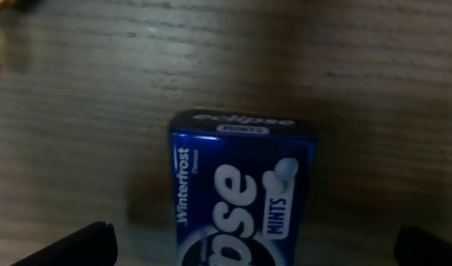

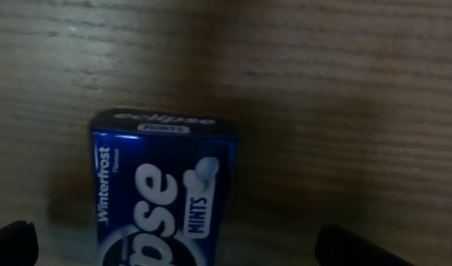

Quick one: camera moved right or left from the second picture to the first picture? Left
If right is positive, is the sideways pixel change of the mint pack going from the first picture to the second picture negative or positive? Negative
